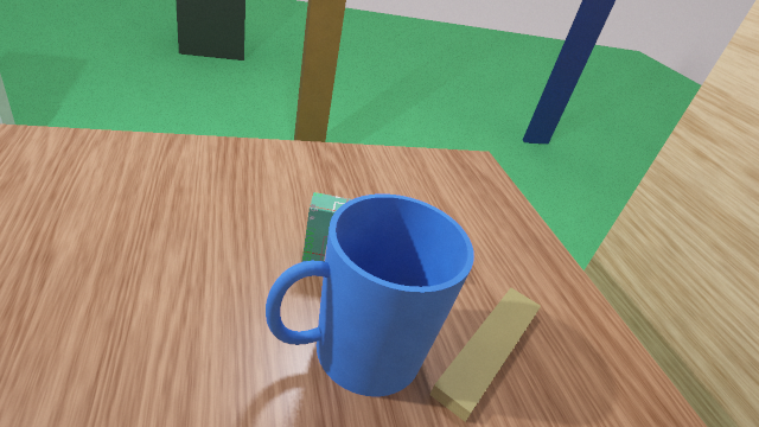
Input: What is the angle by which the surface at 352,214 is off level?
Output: About 88 deg.
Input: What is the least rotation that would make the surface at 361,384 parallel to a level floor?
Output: About 87 deg.
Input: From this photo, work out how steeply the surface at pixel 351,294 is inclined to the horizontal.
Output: About 88 deg.
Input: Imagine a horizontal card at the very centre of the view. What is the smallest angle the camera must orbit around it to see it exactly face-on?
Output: About 54 deg.
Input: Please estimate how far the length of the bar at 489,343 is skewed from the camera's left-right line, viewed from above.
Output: About 53 deg.
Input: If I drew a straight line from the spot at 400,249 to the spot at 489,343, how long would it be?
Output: About 11 centimeters.
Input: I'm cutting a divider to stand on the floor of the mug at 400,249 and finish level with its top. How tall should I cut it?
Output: About 12 centimeters.
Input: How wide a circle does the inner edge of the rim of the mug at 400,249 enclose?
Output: About 9 centimeters.
